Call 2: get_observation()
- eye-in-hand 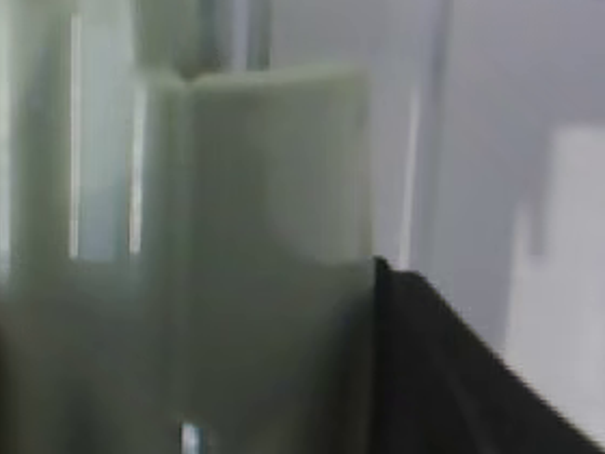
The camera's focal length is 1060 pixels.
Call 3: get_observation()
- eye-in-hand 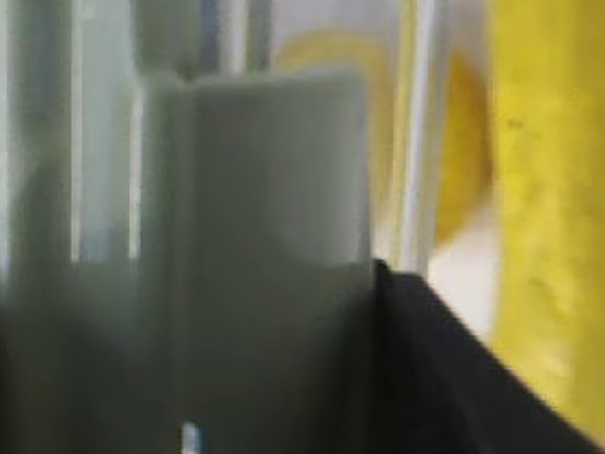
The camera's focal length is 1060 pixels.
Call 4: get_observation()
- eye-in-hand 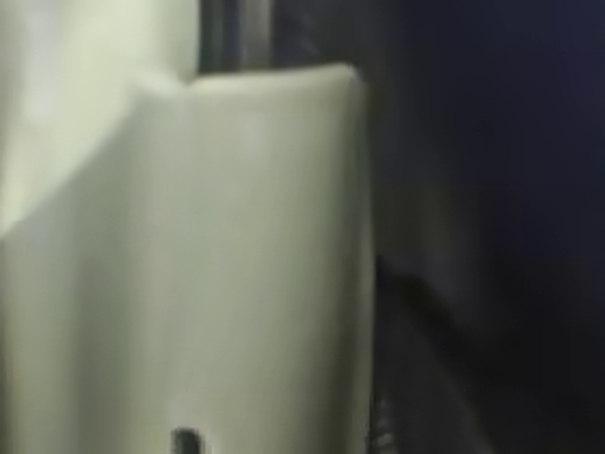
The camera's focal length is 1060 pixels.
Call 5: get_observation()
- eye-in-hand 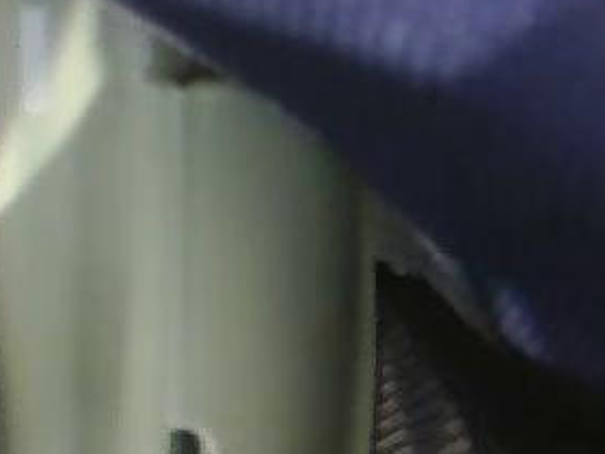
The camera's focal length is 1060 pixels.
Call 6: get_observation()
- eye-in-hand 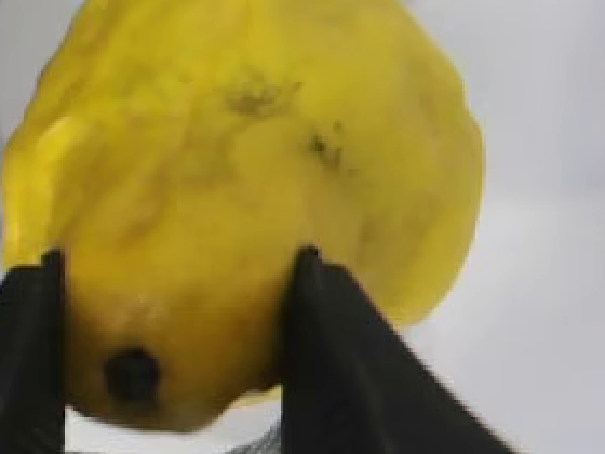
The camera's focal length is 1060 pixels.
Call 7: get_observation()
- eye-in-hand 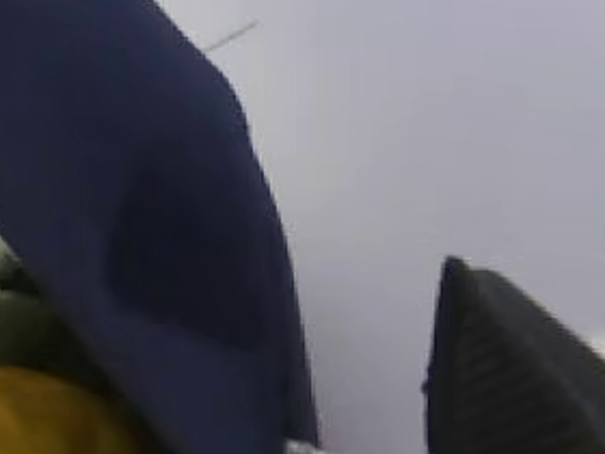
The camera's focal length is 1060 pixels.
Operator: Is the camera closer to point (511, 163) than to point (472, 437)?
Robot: nope
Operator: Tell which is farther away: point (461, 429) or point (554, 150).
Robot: point (554, 150)
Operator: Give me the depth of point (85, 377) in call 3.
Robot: 4.0 inches
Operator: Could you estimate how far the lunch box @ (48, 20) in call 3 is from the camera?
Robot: 3.7 inches
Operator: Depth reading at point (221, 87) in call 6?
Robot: 5.0 inches
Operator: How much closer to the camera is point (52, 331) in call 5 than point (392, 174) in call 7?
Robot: 4.9 inches
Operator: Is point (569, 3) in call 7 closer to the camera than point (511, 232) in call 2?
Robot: nope
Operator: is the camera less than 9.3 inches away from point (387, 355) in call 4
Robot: yep
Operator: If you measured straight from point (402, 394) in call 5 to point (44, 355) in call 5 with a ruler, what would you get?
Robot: 1.3 inches
